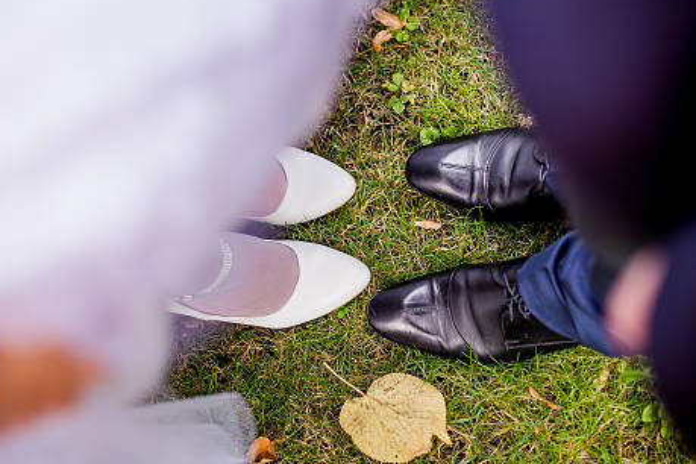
### With the gripper opened to 0.04 meters, will the black leather dress shoe near [464, 314] fit between the fingers?
A. Yes
B. No
B

### The pointed toe white shoe near [310, 288] less wide than 0.04 meters?
A. Yes
B. No
B

